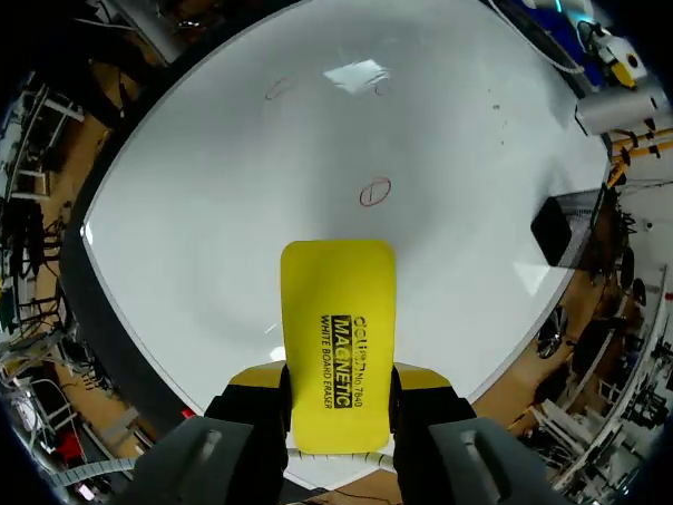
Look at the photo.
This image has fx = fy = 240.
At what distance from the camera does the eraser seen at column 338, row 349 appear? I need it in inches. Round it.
It's about 4in away.
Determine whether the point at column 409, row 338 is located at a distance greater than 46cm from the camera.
No.
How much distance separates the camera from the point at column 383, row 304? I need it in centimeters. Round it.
The camera is 9cm from the point at column 383, row 304.
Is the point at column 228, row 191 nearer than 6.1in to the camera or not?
No.
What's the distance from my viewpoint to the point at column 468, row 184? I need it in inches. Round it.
Roughly 8in.
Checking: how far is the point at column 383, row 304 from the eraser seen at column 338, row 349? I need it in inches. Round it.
Estimated: 1in.
